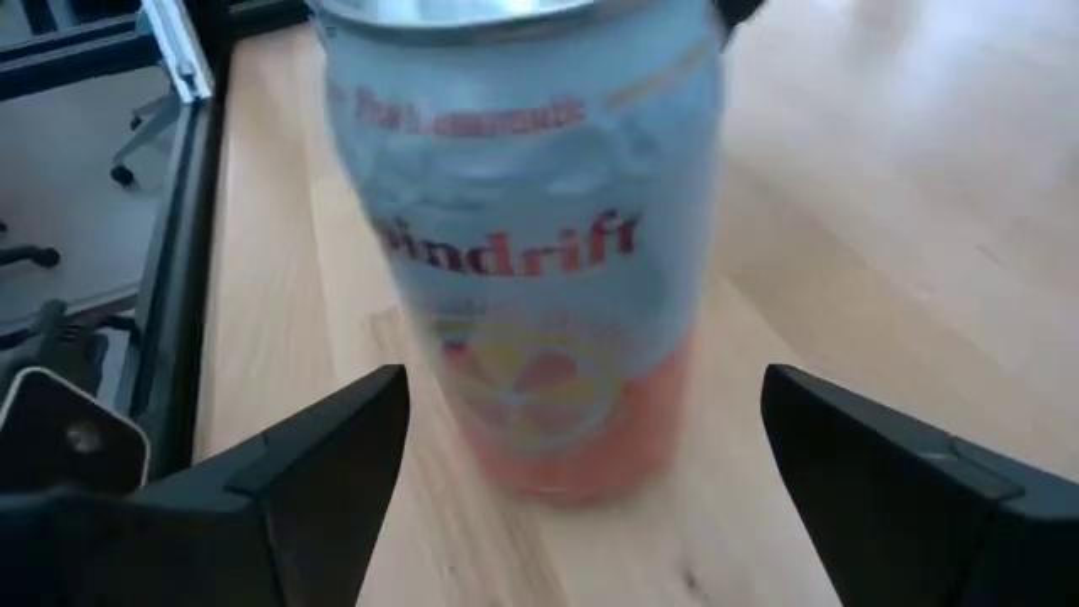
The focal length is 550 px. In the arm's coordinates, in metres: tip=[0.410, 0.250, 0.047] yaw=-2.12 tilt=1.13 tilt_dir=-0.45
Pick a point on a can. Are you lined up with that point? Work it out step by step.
Can: at (531, 253)
Spot straight below the gripper: (589, 393)
Error right in the picture ≈ -0.004 m
Error up in the picture ≈ -0.001 m
Picture right, in the arm's axes = (cos(yaw), sin(yaw)) = (cos(-2.12), sin(-2.12)) = (-0.522, -0.853)
Picture up, in the arm's axes = (-sin(yaw), cos(yaw)) = (0.853, -0.522)
Move = error right · picture right + error up · picture up = -0.004 · (-0.522, -0.853) + (-0.001) · (0.853, -0.522) = (0.001, 0.004) m
New position = tip + move = (0.410, 0.250) + (0.001, 0.004) = (0.411, 0.254) m
Distance to move = √(0.001² + 0.004²) = 0.004 m
Lined up (within 0.02 m)? 0.004 < 0.02, so yes
